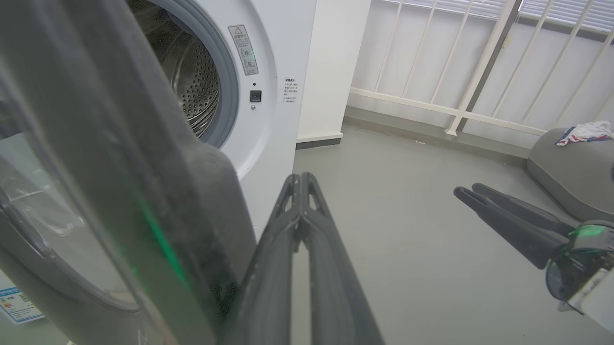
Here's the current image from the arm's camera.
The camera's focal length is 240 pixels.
Between the spot at (467, 95) and the spot at (270, 29), the one more in the foreground is the spot at (270, 29).
The estimated depth of the spot at (397, 332) from the camera is 0.571 meters.
The distance between the lens and the spot at (375, 185) is 1.110 meters.
The camera sees the spot at (308, 163) at a depth of 1.180 meters.
The camera's distance to the spot at (407, 49) comes out to 1.488 meters.
